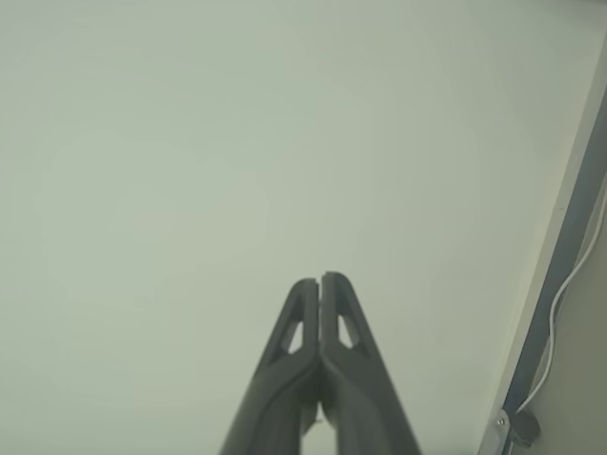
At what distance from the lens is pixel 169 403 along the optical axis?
86.6 cm

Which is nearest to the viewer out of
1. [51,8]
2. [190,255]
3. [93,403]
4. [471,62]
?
[51,8]

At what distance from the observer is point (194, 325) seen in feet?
2.595

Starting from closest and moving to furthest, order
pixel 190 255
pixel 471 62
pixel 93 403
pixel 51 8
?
pixel 51 8
pixel 471 62
pixel 190 255
pixel 93 403

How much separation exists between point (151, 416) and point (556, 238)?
31.16 inches

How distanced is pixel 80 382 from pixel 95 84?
51.7cm

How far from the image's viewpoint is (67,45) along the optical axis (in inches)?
22.70

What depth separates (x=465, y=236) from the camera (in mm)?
764

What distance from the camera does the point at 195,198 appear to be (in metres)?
0.686

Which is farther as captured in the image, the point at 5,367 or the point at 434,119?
the point at 5,367

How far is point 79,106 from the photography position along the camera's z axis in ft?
2.002

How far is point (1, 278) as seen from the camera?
71.0 centimetres

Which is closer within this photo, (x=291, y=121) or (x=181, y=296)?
(x=291, y=121)

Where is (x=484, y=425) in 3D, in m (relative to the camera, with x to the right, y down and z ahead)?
(0.392, 0.432, 0.991)

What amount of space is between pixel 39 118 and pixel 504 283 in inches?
30.02

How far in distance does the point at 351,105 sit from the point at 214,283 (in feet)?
1.147

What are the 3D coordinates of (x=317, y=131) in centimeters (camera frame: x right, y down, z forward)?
(1.8, -13.4, 65.8)

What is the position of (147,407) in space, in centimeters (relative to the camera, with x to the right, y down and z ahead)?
(-29.1, 33.5, 86.4)

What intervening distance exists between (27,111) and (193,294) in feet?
1.132

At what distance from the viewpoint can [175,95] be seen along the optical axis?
2.025 ft

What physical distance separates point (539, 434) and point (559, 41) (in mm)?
728

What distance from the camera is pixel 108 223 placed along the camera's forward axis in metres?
0.688

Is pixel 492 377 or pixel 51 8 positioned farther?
pixel 492 377
